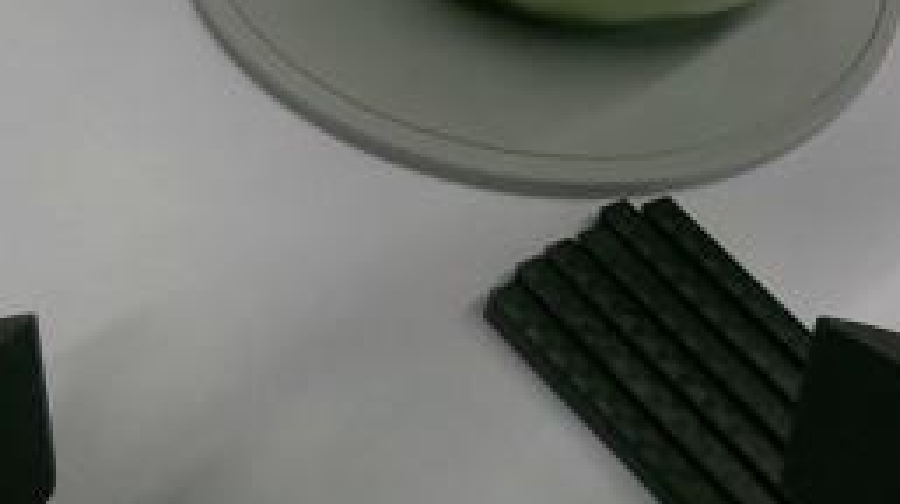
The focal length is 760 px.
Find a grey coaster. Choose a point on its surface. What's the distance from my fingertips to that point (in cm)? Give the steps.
Where the fingertips would meet: at (415, 341), depth ≈ 11.4 cm
Grey coaster: at (513, 103), depth ≈ 14.2 cm
Forward = object depth - fingertip depth = 14.2 - 11.4 = 2.8 cm
Right of the fingertips ≈ 2.1 cm
Down from the fingertips ≈ -4.3 cm
Total distance = √(forward² + right² + down²) = √(2.8² + 2.1² + (-4.3)²) = 5.5 cm
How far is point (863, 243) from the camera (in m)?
0.134
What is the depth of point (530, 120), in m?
0.140
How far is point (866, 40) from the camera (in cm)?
15.1
